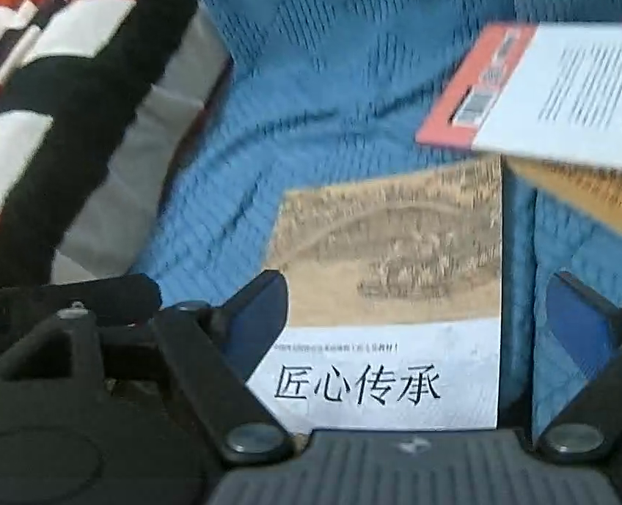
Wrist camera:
### Estimate the camera's range to pixel (595, 111).
A: 6.9 inches
B: 13.5 inches
B

### Camera distance of pixel (334, 234)?
A: 16.8 inches
B: 30.5 inches
A

### What's the depth of pixel (65, 118) in this frame?
A: 5.2 inches
B: 12.7 inches
C: 19.7 inches
D: 8.2 inches
C

### What is the true 3D distance from pixel (105, 229) to pixel (595, 111)?
A: 9.4 inches
B: 17.8 inches
C: 33.9 inches
B

### Do you think pixel (105, 229) or pixel (39, 278) is closer to the camera?
A: pixel (39, 278)
B: pixel (105, 229)
A

